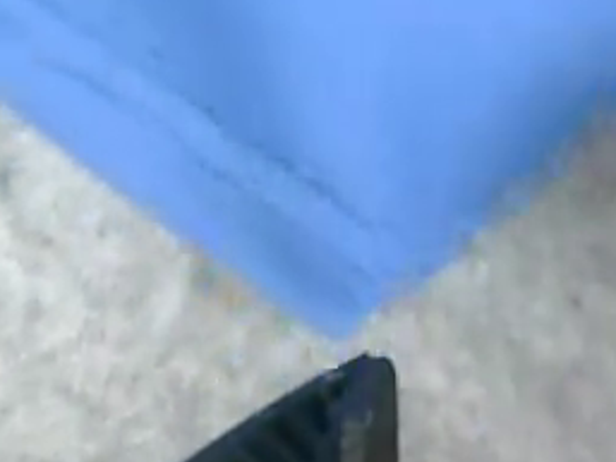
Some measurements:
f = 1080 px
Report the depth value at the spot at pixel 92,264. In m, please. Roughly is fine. The spot at pixel 92,264 sits about 0.16 metres away.
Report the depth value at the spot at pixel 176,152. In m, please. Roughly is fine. The spot at pixel 176,152 sits about 0.15 metres away.
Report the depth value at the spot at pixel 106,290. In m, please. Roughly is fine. The spot at pixel 106,290 sits about 0.16 metres away.
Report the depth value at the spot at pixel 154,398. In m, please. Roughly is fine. The spot at pixel 154,398 sits about 0.17 metres away.
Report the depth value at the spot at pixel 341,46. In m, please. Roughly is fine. The spot at pixel 341,46 sits about 0.14 metres away.
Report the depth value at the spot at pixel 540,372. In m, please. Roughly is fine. The spot at pixel 540,372 sits about 0.16 metres away.
